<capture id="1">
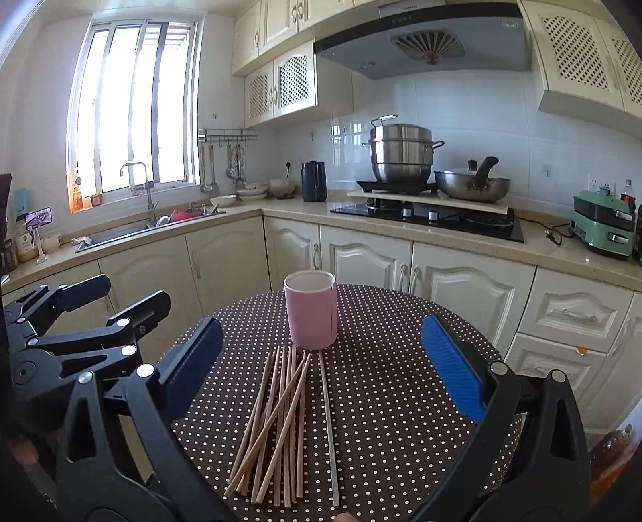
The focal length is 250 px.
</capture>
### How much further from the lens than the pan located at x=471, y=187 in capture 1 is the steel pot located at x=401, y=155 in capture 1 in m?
By about 0.205 meters.

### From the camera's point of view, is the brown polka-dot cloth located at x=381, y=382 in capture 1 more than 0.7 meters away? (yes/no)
no

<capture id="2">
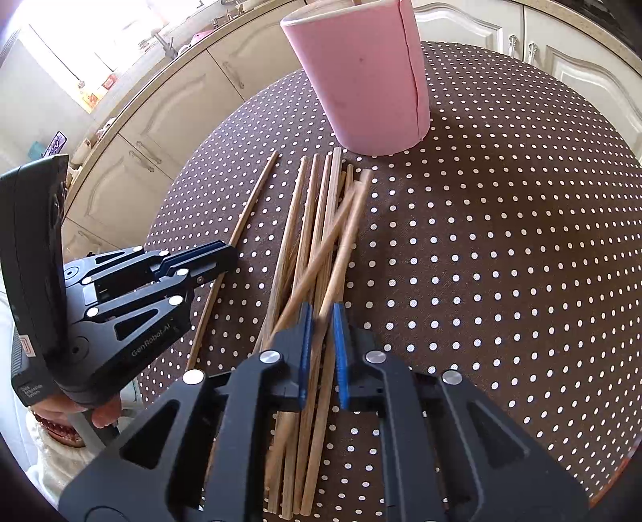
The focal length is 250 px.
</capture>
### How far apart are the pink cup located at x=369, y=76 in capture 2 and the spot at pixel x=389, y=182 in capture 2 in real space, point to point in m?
approx 0.069 meters

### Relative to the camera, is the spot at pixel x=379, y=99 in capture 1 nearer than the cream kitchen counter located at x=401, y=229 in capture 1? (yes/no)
no

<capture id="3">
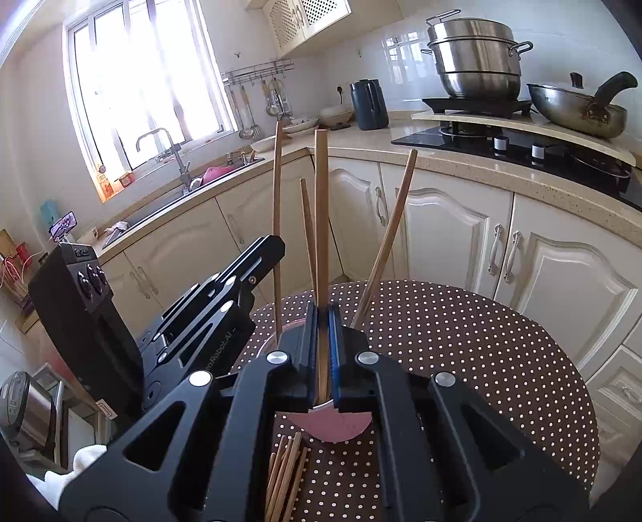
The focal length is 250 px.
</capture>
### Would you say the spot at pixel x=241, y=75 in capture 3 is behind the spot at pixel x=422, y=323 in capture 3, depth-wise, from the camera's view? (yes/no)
yes

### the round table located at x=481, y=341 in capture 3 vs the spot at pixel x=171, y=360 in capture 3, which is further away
The round table located at x=481, y=341 in capture 3, I'd say.

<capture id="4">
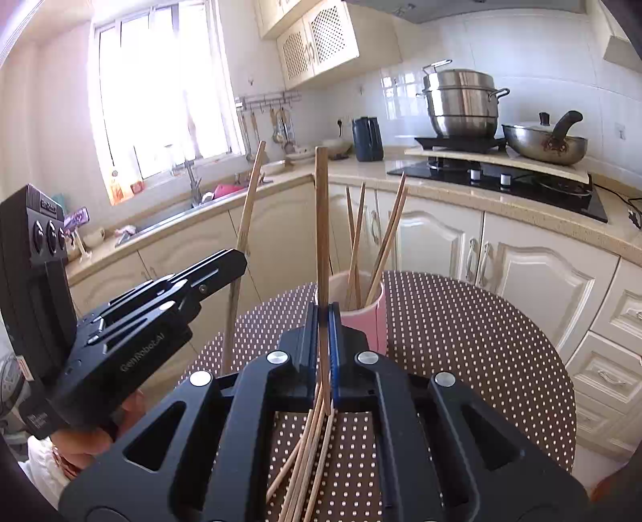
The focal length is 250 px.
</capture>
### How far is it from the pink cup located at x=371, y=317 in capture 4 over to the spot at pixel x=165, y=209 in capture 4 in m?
I'd say 1.468 meters.

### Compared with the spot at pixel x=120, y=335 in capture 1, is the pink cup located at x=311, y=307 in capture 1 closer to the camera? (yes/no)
no

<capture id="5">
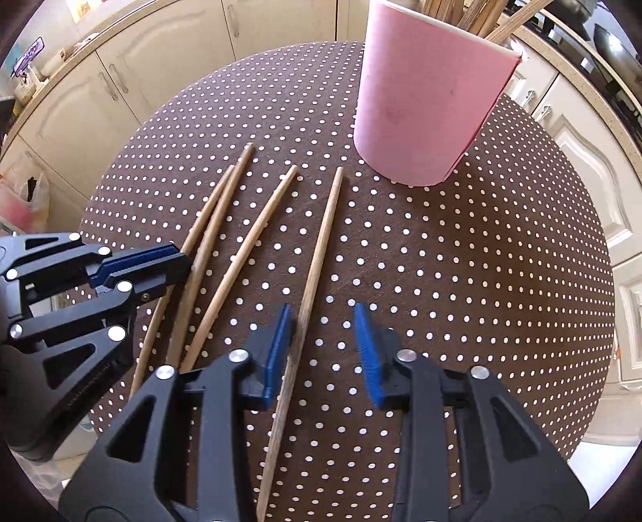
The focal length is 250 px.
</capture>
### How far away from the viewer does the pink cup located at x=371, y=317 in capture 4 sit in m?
Somewhere near 0.250 meters.

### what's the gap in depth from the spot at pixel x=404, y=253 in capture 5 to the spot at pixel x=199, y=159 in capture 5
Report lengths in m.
About 0.025 meters.

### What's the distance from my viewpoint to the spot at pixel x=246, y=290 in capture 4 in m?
I'd estimate 1.128 meters.

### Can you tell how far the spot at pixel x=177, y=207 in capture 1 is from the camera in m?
Estimated at 1.396 meters.

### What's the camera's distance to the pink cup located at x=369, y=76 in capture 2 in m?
Maybe 0.106 meters.

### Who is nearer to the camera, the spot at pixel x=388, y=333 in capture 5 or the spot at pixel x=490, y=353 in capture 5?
The nearer one is the spot at pixel x=388, y=333 in capture 5.

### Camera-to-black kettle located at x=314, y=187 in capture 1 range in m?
It's 1.351 meters away.

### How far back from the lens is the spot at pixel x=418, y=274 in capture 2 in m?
It's about 0.123 meters away.

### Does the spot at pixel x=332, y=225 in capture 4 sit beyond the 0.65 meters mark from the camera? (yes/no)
yes

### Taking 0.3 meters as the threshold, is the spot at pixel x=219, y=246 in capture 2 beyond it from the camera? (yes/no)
no

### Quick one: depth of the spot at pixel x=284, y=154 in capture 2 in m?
Looks like 0.201 meters.

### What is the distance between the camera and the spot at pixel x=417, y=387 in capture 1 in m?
0.284 meters, roughly.

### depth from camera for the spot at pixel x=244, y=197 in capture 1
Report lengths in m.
1.640 meters or so.

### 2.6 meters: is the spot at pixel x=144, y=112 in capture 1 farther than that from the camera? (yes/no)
no

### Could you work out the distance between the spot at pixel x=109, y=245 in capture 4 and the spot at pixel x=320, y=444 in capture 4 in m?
Roughly 1.201 meters.

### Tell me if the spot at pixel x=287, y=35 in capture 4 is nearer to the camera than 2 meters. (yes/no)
yes

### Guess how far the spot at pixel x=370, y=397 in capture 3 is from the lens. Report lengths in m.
Approximately 0.065 meters.

